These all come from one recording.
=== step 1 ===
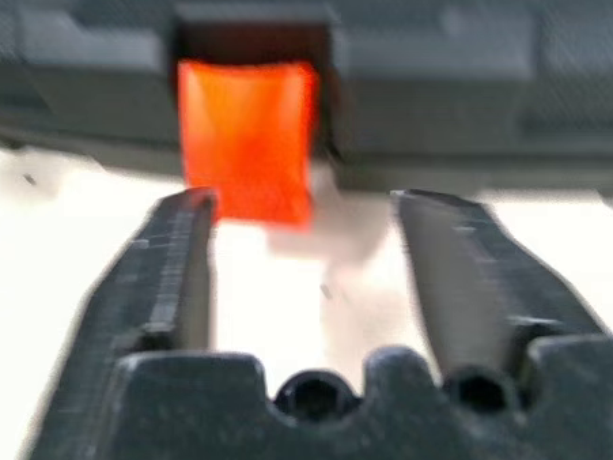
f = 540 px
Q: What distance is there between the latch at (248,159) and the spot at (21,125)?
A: approximately 8.1 cm
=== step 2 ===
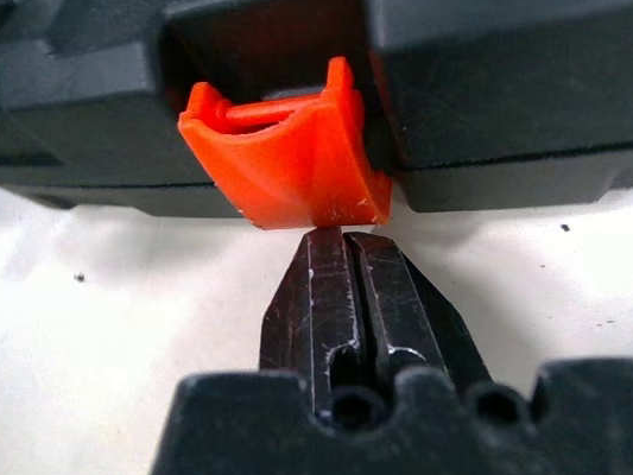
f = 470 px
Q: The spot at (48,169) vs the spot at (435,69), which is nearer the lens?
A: the spot at (435,69)
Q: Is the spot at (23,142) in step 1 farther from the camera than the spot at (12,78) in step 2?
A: yes
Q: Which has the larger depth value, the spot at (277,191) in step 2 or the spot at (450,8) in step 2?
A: the spot at (277,191) in step 2
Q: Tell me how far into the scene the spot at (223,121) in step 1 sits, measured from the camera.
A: approximately 11.3 cm
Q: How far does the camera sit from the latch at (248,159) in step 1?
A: approximately 11.4 cm
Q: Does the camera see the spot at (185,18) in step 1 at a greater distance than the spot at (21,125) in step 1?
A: no
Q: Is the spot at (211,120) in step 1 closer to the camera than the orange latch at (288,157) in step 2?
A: no
